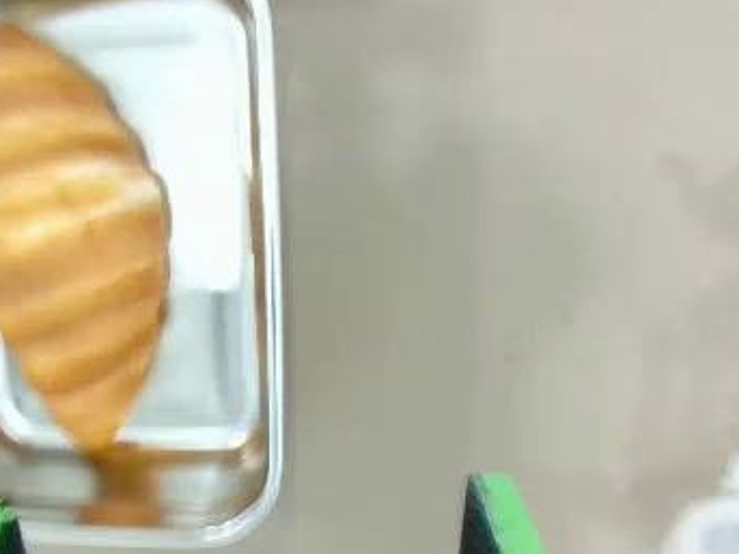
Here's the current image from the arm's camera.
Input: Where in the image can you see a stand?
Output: I can't spot any stand.
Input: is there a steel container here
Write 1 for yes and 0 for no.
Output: 1
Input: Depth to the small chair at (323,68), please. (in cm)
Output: I'd need a view that shows the small chair, and this one doesn't.
